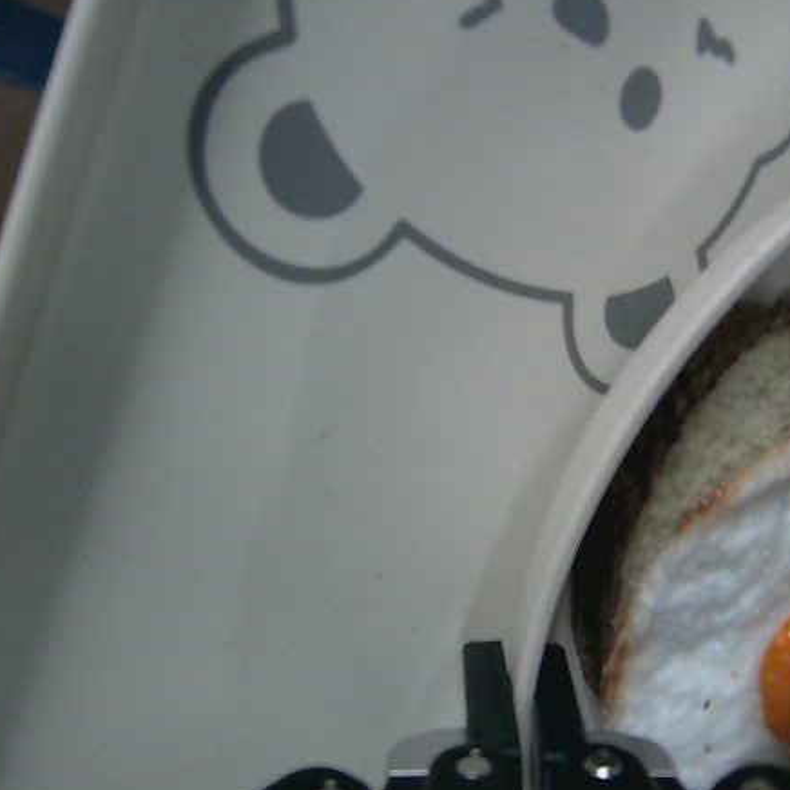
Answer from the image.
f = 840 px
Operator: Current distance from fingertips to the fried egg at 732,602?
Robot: 50 mm.
